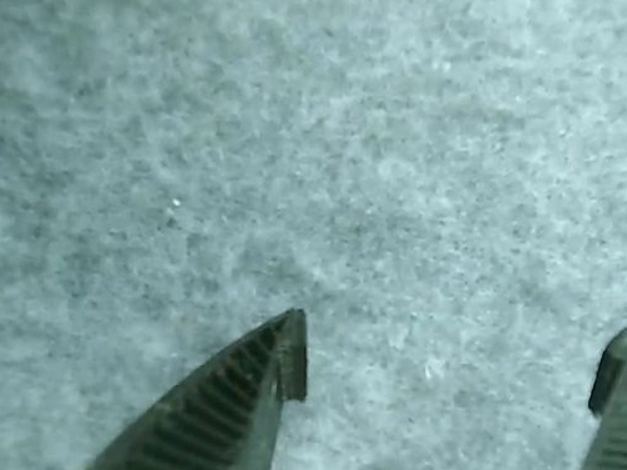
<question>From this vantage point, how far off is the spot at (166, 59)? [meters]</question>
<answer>0.123 meters.</answer>
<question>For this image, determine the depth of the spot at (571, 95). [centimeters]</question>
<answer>12.7 centimeters.</answer>
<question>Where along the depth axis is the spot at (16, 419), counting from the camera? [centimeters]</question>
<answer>12.3 centimeters.</answer>
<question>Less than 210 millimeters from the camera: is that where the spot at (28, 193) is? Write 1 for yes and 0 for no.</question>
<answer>1</answer>
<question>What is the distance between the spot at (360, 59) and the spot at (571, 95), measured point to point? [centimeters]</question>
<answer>5.0 centimeters.</answer>
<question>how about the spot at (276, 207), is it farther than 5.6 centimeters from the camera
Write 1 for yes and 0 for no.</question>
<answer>1</answer>
